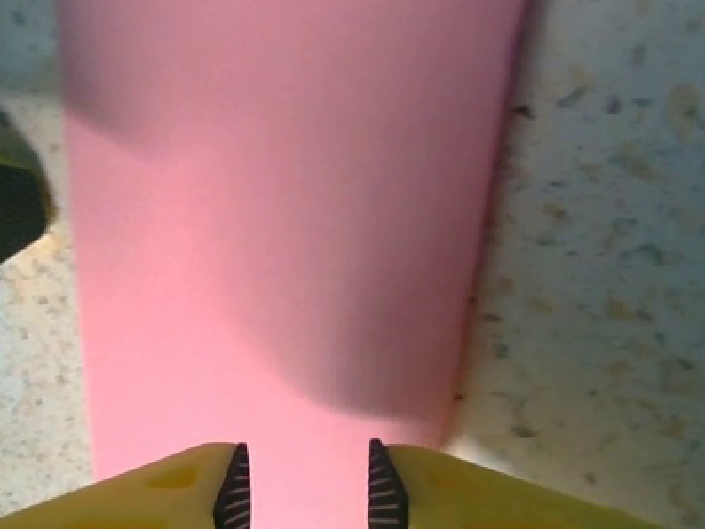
Question: Work out how far point (15, 144) is from point (670, 394). I need it in millimetres. Leave out the unit.
Answer: 140

Question: Work out how far point (554, 373) is from point (521, 123). I need it in millimetres. Leave out the unit.
Answer: 32

Question: Work out how far point (64, 345) is from point (173, 142). I need it in millimetres. Leave out the unit.
Answer: 77

Question: What is the distance between the camera and point (521, 123), in millimetres? Leave out the unit.
Answer: 81

Question: How far into the scene is point (64, 345), counting from the camera, in millimetres? Leave out the unit.
Answer: 170

Question: Give me the range from the camera to point (272, 73). I need it in millimetres. Leave out the unit.
Answer: 100

